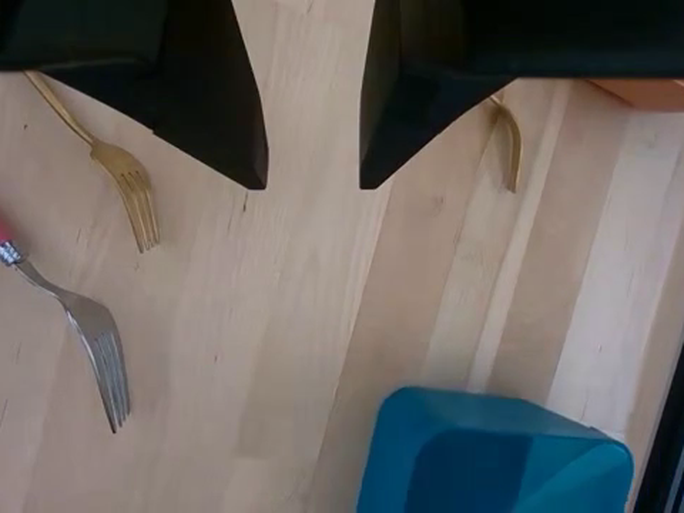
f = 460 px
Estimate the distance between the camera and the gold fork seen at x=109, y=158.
21.5cm.
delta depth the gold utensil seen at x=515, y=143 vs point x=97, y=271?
3.8cm.
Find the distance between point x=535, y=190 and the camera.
27.7cm.
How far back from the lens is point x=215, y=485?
25.4cm.
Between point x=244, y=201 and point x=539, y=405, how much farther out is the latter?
5.9cm.
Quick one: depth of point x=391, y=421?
25.0cm.
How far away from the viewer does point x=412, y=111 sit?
6.6cm.
